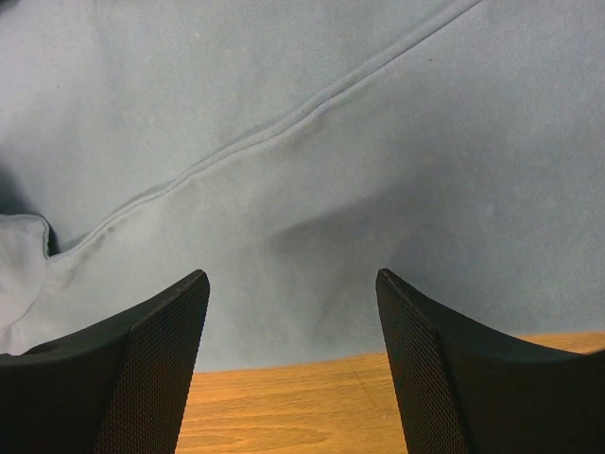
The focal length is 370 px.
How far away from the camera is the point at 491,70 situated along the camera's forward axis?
0.406 ft

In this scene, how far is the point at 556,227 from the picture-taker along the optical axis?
13.2cm

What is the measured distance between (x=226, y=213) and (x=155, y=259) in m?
0.060

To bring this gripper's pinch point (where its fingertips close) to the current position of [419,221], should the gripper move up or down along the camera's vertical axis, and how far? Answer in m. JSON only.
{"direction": "up", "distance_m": 0.023}

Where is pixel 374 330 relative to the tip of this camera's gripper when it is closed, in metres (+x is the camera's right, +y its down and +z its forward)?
(0.039, 0.028, 0.025)

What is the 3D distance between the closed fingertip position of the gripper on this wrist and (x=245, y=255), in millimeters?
45

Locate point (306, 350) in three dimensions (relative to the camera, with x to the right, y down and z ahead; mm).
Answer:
(1, 63, 193)

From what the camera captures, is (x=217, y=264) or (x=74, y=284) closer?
(x=217, y=264)

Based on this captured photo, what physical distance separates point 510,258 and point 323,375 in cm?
11.0

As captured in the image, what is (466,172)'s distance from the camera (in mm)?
137

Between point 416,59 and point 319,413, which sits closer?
point 416,59

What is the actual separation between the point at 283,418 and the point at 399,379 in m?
0.125

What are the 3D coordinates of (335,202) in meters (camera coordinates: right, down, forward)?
(0.013, -0.011, 0.160)

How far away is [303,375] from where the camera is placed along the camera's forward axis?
7.90 inches

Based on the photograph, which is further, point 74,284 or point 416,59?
point 74,284

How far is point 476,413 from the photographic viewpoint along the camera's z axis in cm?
6.4

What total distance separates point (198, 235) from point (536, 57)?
161mm

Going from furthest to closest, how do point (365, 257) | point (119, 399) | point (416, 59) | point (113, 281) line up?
point (113, 281)
point (365, 257)
point (416, 59)
point (119, 399)

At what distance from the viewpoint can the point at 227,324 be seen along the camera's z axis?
0.206m

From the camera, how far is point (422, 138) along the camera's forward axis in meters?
0.139

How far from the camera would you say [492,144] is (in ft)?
0.430

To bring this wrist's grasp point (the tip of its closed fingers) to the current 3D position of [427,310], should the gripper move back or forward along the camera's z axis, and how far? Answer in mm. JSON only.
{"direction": "back", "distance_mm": 50}

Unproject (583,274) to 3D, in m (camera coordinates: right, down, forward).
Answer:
(0.102, 0.017, 0.134)

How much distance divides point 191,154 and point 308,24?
0.262ft

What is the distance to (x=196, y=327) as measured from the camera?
5.28 inches

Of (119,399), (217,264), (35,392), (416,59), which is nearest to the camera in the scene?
(35,392)

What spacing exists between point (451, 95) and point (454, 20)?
0.024 metres
